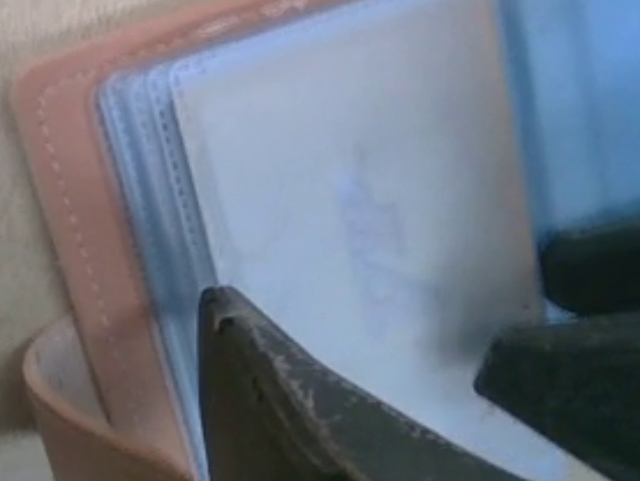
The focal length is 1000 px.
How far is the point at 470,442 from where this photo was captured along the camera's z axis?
197mm

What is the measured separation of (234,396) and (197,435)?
0.060 metres

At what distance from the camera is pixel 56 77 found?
14.6 centimetres

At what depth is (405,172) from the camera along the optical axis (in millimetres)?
177

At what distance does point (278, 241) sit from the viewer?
17.0 cm

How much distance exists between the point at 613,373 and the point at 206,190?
0.211ft

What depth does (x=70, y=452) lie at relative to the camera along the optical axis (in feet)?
0.456

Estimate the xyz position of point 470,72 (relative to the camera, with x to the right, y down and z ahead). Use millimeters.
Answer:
(24, -29, 179)

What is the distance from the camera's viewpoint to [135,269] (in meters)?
0.159

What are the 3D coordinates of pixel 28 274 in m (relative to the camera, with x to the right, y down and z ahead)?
(-0.046, 0.006, 0.153)

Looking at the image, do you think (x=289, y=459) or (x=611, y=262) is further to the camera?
(x=611, y=262)

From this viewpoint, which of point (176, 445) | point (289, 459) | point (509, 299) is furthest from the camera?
point (509, 299)

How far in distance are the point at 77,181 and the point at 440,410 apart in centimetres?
8.1

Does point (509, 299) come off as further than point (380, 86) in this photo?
Yes

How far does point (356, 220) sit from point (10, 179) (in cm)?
6.0

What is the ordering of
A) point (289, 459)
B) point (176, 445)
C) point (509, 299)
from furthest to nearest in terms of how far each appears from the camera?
point (509, 299)
point (176, 445)
point (289, 459)

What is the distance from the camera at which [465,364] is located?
0.192 m

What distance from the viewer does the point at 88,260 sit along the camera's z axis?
155mm

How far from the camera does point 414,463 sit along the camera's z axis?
0.290ft

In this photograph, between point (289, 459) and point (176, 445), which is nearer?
point (289, 459)

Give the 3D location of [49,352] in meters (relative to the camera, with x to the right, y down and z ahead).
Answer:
(-0.043, 0.018, 0.155)

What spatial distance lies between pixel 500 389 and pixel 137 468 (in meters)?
0.064
